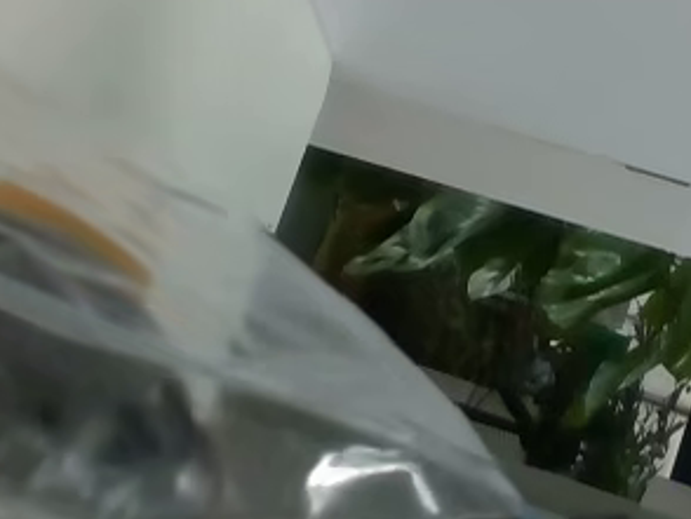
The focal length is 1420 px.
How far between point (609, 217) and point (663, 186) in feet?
0.45

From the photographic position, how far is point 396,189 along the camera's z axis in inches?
67.14

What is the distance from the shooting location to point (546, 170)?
104.3 centimetres

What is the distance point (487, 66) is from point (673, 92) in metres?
0.12

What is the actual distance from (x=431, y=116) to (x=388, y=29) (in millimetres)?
164

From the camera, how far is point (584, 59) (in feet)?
2.56

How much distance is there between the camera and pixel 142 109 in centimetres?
65.1

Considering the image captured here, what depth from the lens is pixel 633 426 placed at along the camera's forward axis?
16.022 feet

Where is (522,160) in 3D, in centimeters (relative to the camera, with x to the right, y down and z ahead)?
(12.9, -7.3, 103.4)

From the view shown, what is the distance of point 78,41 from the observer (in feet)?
1.83

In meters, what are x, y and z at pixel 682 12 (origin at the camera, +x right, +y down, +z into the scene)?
(0.161, -0.118, 0.670)

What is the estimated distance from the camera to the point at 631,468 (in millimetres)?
4843

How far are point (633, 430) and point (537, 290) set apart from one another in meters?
3.33

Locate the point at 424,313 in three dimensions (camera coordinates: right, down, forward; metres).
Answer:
(0.265, 0.184, 4.827)

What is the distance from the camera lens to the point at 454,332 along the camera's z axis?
4825 mm

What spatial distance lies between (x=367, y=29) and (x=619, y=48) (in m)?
0.18

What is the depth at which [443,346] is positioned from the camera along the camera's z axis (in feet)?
15.83
